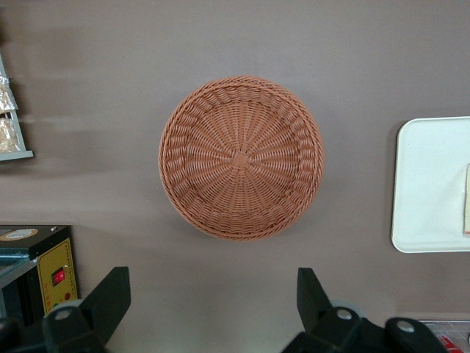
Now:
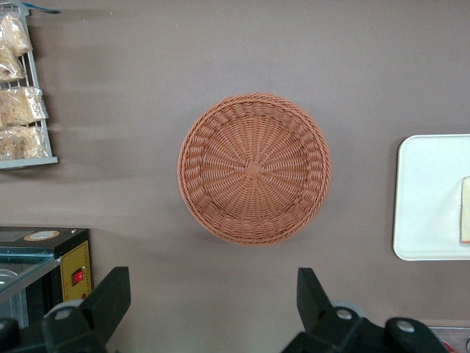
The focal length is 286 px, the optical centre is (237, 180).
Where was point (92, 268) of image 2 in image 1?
[76, 266]
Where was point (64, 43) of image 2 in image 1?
[31, 25]
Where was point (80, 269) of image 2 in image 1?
[61, 268]
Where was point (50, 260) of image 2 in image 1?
[25, 261]
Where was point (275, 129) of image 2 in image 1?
[263, 116]
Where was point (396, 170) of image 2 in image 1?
[395, 157]
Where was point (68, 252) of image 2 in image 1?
[46, 252]
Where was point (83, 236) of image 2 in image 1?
[63, 234]
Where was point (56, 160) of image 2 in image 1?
[31, 154]
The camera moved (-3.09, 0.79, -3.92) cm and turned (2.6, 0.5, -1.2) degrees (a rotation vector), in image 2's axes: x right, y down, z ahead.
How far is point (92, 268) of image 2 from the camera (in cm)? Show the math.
Same point in image 1: (76, 266)
Lens distortion: small
Corrected for the turn = (76, 266) rotated by (-2.6, -0.5, 1.2) degrees = (68, 277)
Shift in x = 68 - 92 = -24 px
Pixels from centre = 68 - 237 = -169 px
Depth = (focal length × move right - pixels from centre × move ahead) / shift = (286 × (-3.09) - (-169) × (-3.92)) / (-24) = (-883.74 - 662.48) / (-24) = -1546.22 / (-24) = 64.4 cm
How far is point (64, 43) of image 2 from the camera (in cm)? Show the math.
Same point in image 1: (31, 25)
Lens distortion: small
Corrected for the turn = (31, 25) rotated by (-2.6, -0.5, 1.2) degrees = (35, 36)
Shift in x = 35 - 64 = -29 px
Pixels from centre = 35 - 237 = -202 px
Depth = (focal length × move right - pixels from centre × move ahead) / shift = (286 × (-3.09) - (-202) × (-3.92)) / (-29) = (-883.74 - 791.84) / (-29) = -1675.58 / (-29) = 57.8 cm
